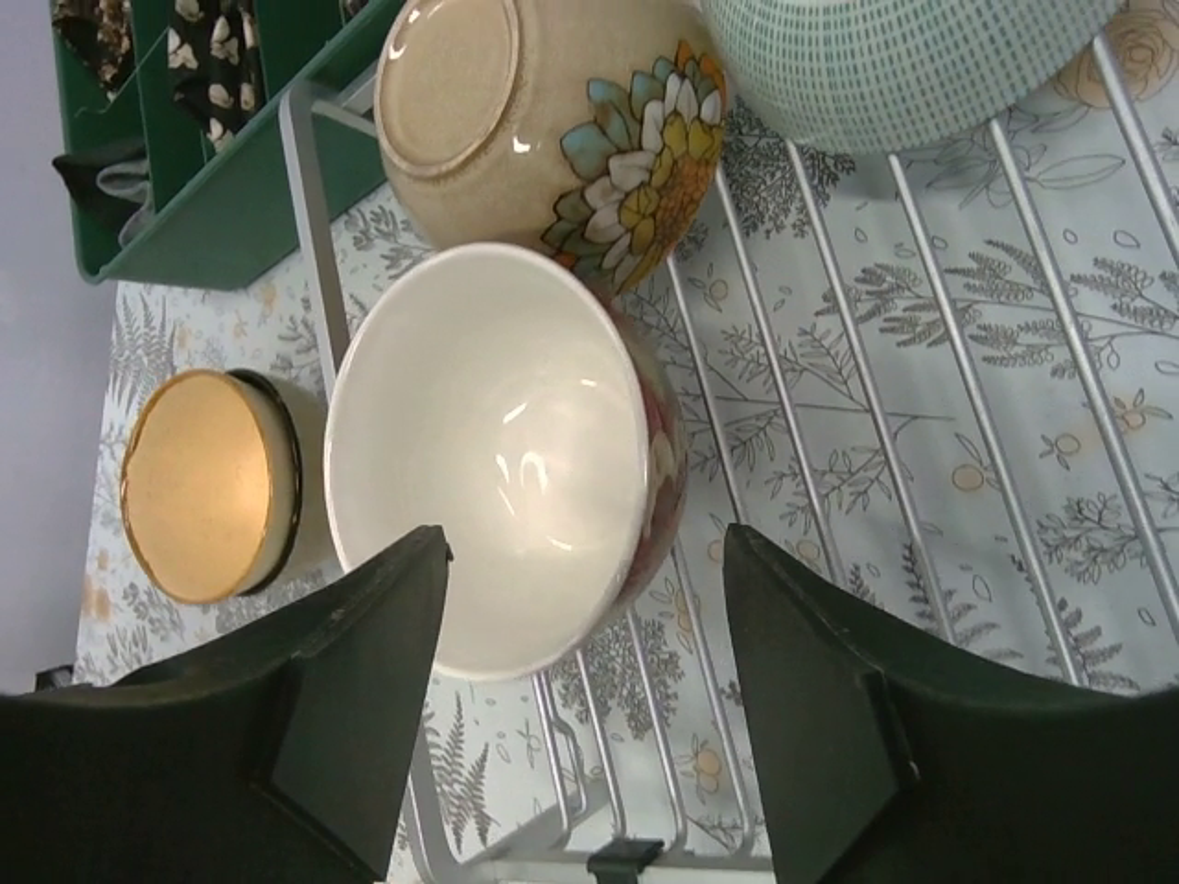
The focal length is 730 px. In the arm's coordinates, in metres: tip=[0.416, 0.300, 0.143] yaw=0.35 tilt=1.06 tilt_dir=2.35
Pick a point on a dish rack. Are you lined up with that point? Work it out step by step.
Dish rack: at (535, 855)
Going straight down, the gripper lands at: (643, 536)
Gap right in the image ≈ -0.069 m
Gap up in the image ≈ -0.111 m
Image right, in the arm's axes = (cos(yaw), sin(yaw)) = (cos(0.35), sin(0.35)) = (0.939, 0.343)
Image up, in the arm's axes = (-sin(yaw), cos(yaw)) = (-0.343, 0.939)
Move = gap right × image right + gap up × image up = -0.069 × (0.939, 0.343) + (-0.111) × (-0.343, 0.939) = (-0.027, -0.128) m
New position = tip + move = (0.416, 0.300) + (-0.027, -0.128) = (0.389, 0.172) m
Distance to move = √((-0.027)² + (-0.128)²) = 0.131 m
Lined up (within 0.02 m)? 0.131 ≥ 0.02, so no
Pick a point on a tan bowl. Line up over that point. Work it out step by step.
Tan bowl: at (210, 465)
Going straight down, the gripper lands at: (643, 536)
Gap right in the image ≈ -0.253 m
Gap up in the image ≈ 0.019 m
Image right, in the arm's axes = (cos(yaw), sin(yaw)) = (cos(0.35), sin(0.35)) = (0.939, 0.343)
Image up, in the arm's axes = (-sin(yaw), cos(yaw)) = (-0.343, 0.939)
Move = gap right × image right + gap up × image up = -0.253 × (0.939, 0.343) + 0.019 × (-0.343, 0.939) = (-0.244, -0.069) m
New position = tip + move = (0.416, 0.300) + (-0.244, -0.069) = (0.172, 0.231) m
Distance to move = √((-0.244)² + (-0.069)²) = 0.254 m
Lined up to begin with (within 0.02 m)? 0.254 ≥ 0.02, so no
